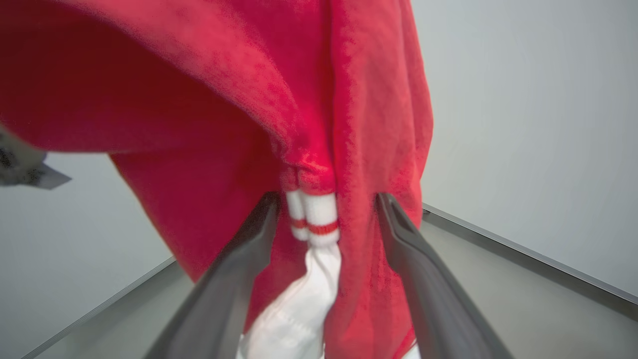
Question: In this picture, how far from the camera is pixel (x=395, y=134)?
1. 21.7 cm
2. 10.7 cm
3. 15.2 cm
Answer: 2

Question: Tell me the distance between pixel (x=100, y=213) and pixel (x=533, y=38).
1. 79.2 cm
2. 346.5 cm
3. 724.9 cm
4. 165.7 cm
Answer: 1

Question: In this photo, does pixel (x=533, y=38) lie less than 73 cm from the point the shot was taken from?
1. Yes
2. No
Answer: 1

